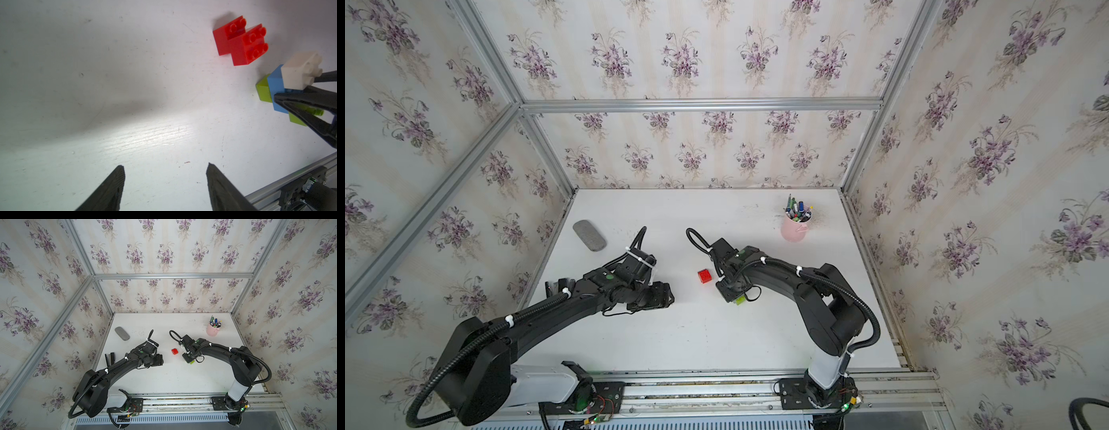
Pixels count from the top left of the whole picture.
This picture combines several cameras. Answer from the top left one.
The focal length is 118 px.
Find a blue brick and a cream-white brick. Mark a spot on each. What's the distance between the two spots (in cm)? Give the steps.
Blue brick: pixel (277, 87), depth ≈ 16.8 cm
Cream-white brick: pixel (300, 69), depth ≈ 13.7 cm
Offset in the image plane ≈ 1.5 cm
Depth offset = 16.8 - 13.7 = 3.1 cm
Distance = √(offset in the image plane² + depth offset²) = √(1.5² + 3.1²) = 3.4 cm
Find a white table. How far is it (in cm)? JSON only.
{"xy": [128, 91], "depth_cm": 13.1}
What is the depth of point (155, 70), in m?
0.137
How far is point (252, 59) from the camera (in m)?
0.131
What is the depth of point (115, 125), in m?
0.134
